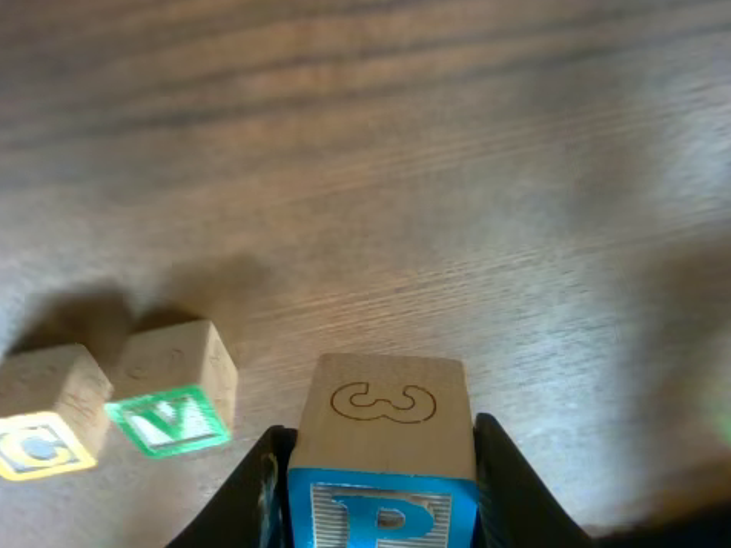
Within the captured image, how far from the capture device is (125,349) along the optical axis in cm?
17.5

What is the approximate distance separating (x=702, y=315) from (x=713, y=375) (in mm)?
46

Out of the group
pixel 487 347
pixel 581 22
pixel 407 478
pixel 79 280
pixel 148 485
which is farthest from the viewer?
pixel 148 485

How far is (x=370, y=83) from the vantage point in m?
0.133

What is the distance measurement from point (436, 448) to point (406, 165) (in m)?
0.093

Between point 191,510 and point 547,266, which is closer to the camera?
point 547,266

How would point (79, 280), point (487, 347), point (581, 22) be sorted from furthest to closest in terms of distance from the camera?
point (487, 347) > point (79, 280) > point (581, 22)

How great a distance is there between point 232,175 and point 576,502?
268 mm

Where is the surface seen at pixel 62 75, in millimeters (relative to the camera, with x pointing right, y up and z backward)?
(-75, 49, -122)

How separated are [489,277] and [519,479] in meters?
0.117

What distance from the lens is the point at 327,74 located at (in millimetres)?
130

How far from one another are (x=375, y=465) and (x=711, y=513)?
1.174 ft

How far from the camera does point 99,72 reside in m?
0.123

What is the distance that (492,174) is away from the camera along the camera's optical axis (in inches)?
6.03

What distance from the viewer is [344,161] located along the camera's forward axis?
145 millimetres

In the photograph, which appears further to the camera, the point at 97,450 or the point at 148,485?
the point at 148,485

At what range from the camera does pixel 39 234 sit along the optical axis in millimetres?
146

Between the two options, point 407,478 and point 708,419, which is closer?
point 407,478

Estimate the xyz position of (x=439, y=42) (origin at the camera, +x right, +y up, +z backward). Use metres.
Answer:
(0.019, 0.060, -0.129)

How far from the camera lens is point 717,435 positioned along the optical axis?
0.861 ft

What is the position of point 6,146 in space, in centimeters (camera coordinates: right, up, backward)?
(-9.4, 3.3, -13.0)

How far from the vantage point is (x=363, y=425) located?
8.1 centimetres

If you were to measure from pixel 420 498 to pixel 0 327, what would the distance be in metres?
0.157
